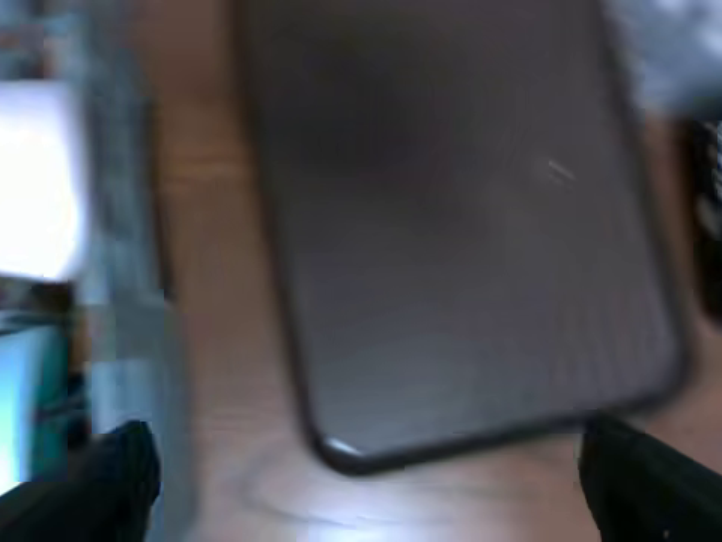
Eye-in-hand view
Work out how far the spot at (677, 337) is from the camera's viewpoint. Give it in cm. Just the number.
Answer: 36.7
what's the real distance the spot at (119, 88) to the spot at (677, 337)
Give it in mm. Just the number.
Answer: 434
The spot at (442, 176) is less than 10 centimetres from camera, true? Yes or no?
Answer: no
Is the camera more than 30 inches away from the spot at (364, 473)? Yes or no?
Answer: no
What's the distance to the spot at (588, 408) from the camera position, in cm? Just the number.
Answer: 35.7
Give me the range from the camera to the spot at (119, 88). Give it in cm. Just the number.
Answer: 31.4
